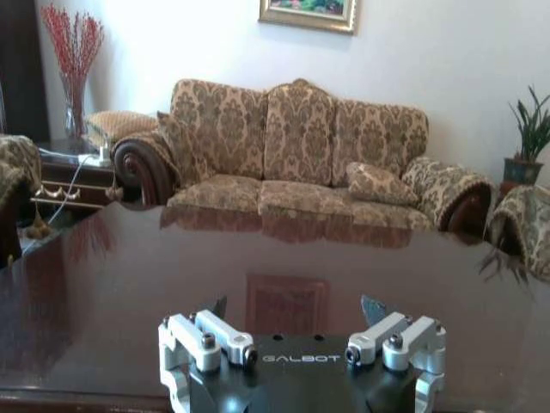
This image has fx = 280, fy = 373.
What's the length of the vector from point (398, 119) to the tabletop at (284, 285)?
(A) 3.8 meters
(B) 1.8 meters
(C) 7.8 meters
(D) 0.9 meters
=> (B)
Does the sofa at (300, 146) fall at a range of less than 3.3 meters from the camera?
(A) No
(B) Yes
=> (B)
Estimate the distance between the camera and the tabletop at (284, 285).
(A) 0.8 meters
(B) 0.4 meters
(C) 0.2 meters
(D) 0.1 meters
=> (A)
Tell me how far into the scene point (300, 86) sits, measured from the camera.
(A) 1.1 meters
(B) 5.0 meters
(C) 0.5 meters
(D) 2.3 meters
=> (D)
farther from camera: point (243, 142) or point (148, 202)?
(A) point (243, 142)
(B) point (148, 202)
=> (A)
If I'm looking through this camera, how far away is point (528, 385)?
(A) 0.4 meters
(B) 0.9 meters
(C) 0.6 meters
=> (C)
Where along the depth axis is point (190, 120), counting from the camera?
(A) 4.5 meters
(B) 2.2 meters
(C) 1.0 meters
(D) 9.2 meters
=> (B)
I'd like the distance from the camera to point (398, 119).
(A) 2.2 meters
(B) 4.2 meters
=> (A)
